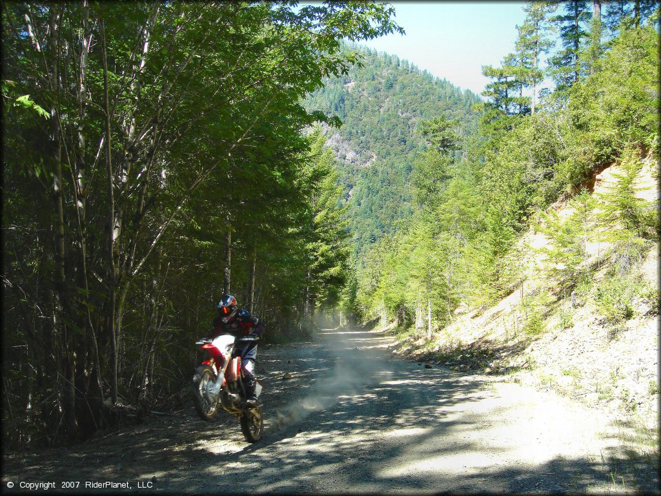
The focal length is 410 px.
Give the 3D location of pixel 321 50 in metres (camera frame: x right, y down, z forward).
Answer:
(-0.16, -3.58, 7.41)

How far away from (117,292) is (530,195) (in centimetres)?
2262

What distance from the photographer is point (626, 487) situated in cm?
388

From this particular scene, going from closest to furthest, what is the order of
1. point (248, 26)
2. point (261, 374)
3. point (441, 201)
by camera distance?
point (248, 26)
point (261, 374)
point (441, 201)

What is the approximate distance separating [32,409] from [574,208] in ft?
52.0

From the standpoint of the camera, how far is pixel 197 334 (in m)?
10.4

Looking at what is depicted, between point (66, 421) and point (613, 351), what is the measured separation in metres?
11.5

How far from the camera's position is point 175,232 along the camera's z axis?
875 cm

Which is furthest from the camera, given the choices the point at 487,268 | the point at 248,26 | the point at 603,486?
the point at 487,268

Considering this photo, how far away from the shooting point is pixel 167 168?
8.01 metres

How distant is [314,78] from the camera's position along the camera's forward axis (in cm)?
758

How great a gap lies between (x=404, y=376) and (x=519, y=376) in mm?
3104

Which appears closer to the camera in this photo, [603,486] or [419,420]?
[603,486]

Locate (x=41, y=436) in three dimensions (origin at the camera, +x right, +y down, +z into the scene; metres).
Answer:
(-4.66, 3.03, 6.61)

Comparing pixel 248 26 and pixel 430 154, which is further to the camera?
pixel 430 154

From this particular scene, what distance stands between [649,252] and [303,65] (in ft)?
38.2

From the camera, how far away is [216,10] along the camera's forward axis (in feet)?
21.8

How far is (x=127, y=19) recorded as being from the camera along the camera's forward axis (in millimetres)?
6176

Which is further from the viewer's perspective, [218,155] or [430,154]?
[430,154]

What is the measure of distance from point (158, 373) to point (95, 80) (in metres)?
5.93

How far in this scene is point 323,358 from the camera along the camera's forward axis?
58.6ft

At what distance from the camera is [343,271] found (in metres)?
35.0

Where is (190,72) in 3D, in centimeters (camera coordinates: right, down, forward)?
(-237, -297, 694)
